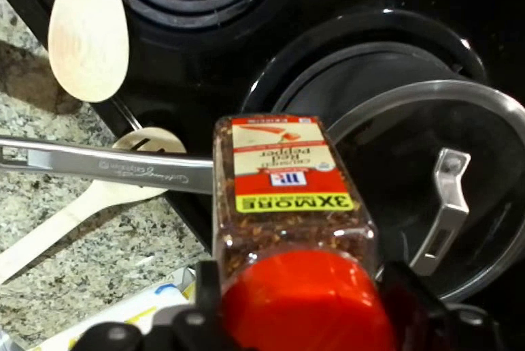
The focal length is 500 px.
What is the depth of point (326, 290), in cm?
13.7
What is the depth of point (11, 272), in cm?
54.4
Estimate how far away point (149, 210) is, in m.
0.527
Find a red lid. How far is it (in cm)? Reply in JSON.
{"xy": [302, 307], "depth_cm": 13.6}
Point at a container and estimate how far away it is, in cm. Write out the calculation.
Location: (294, 227)
Opposite edges: (219, 268), (376, 246)
Size in pixels = sqrt((376 - 219)**2 + (268 - 246)**2) = 159 px
True size ~ 5.0 cm
Depth = focal length * true size / size in pixels = 500 * 5.0 / 159 = 15.7 cm
